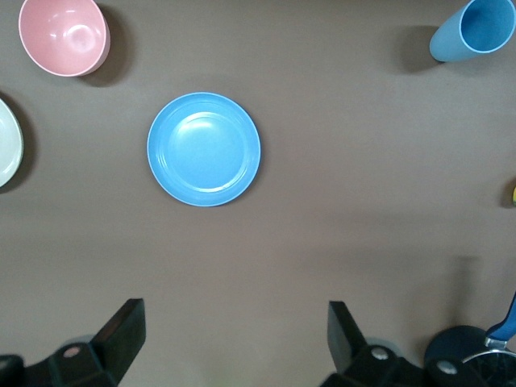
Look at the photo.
The fingertips would draw level with the blue plate at (203,143) after a forward move of 41.1 centimetres.
To line the gripper up with the blue plate at (203,143), it should move 8.6 centimetres to the left and 10.6 centimetres up.
